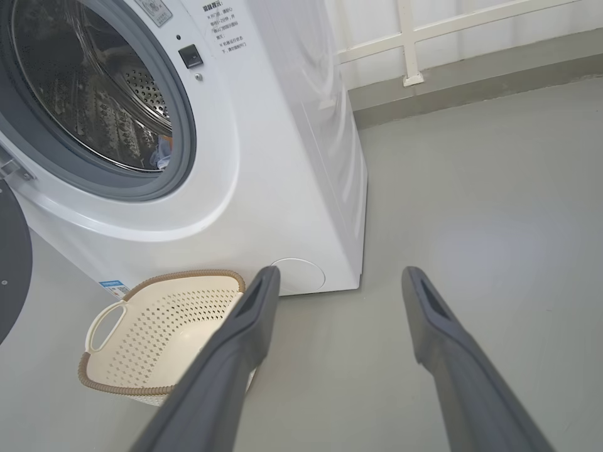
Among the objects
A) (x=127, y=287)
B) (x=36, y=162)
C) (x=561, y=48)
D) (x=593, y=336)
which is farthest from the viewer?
(x=561, y=48)

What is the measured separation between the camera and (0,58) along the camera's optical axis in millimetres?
450

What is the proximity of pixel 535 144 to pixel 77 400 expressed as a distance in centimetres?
118.4

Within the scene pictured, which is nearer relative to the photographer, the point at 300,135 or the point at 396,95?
the point at 300,135

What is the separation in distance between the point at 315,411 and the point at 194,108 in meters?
0.452

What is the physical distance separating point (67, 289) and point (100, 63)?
689 millimetres

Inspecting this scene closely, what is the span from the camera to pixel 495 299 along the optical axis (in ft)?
1.537

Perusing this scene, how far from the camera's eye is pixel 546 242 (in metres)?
0.506

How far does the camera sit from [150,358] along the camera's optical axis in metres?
0.637

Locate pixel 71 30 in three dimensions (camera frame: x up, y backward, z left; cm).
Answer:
(36.6, -59.4, 43.0)

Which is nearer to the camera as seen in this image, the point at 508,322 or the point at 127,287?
the point at 508,322

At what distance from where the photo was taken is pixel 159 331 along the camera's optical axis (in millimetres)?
662

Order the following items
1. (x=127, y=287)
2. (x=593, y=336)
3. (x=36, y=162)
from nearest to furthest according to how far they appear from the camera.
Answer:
(x=593, y=336) < (x=36, y=162) < (x=127, y=287)

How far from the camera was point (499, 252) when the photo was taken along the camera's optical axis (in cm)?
52.9

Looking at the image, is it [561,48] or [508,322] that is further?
[561,48]

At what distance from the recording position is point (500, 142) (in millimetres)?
770

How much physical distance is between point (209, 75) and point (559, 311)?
1.873ft

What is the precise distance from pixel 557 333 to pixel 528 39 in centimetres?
106.9

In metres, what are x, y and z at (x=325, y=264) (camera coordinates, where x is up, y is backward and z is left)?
(-0.067, -0.529, -0.041)

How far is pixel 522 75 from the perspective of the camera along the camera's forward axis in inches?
35.64

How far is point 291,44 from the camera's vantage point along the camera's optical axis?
385 millimetres

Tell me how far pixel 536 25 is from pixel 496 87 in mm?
269

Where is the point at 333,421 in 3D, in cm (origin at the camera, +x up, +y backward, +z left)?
(-27.7, -43.3, -4.5)
